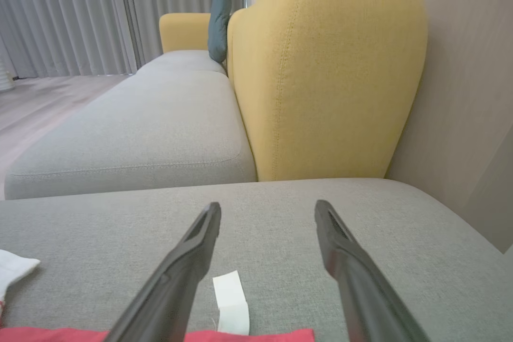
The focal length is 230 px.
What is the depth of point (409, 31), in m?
0.386
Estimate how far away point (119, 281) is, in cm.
22.3
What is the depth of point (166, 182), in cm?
51.4
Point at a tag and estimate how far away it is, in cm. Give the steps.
Pixel: (231, 296)
Endpoints: (217, 305), (246, 302)
Span in the image = √((246 − 217)² + (305 − 302)²) = 29 px
Physical span ≈ 2.6 cm
Distance = focal length × physical span / span in the image = 230 × 2.6 / 29 = 20.6 cm
